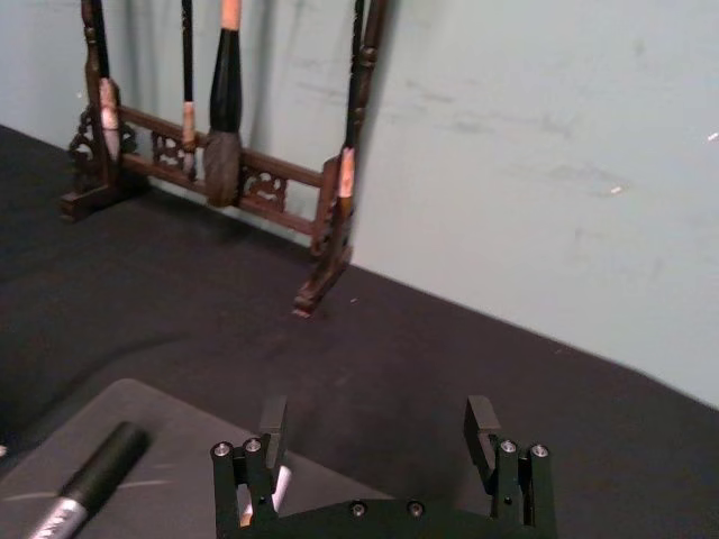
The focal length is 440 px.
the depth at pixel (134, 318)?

Its depth is about 338mm.

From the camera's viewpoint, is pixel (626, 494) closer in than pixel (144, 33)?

Yes

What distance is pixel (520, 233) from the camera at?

It's about 369mm away.

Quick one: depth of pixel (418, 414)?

Close to 311mm.

